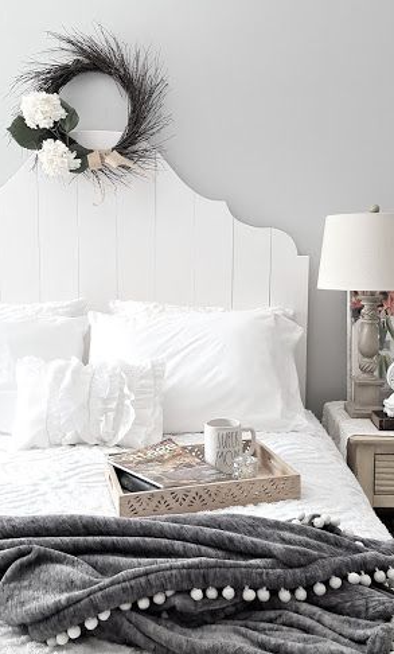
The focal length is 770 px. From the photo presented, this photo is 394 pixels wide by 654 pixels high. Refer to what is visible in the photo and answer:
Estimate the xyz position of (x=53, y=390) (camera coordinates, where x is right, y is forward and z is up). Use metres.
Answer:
(-0.42, 2.27, -0.19)

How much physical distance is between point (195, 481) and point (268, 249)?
1269 millimetres

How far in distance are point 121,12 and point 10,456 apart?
1637 mm

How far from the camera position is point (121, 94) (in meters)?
2.82

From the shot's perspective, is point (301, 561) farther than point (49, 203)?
No

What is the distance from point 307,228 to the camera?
9.43 ft

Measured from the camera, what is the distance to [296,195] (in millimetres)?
2864

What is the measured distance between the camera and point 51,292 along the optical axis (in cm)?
286

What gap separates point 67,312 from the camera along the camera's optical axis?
8.89 ft

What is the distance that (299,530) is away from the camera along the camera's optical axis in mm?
1365

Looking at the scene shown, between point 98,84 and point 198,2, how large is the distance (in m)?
0.46

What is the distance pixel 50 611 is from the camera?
115cm

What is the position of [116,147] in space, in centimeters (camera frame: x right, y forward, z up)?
(-28, 275, 63)

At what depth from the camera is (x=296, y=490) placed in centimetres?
178

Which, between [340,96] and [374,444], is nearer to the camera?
[374,444]

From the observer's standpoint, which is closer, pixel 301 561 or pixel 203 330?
pixel 301 561

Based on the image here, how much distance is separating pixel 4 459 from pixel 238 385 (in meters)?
0.75

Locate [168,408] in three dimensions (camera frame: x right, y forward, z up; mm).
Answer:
(-89, 2420, -256)

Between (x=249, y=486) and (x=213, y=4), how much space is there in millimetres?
1840

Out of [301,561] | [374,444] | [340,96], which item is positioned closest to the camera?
[301,561]

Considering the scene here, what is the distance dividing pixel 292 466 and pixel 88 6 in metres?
1.81

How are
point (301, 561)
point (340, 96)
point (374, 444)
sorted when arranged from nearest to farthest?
point (301, 561) < point (374, 444) < point (340, 96)

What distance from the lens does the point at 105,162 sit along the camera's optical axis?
2743 millimetres
